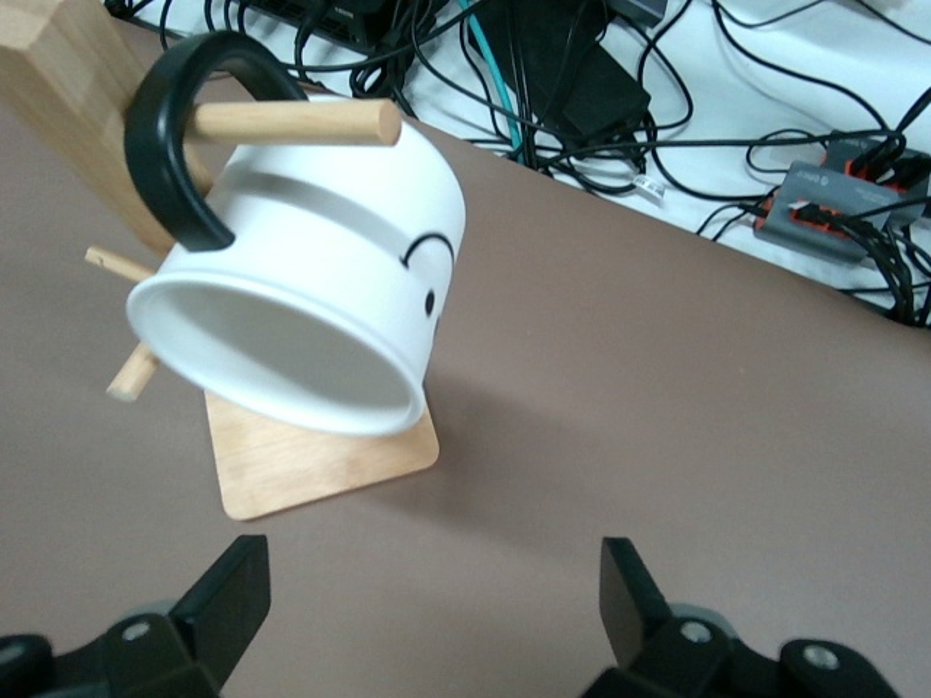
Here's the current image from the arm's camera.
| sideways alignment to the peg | 0.03 m left |
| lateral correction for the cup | 0.03 m left |
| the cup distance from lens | 0.15 m |
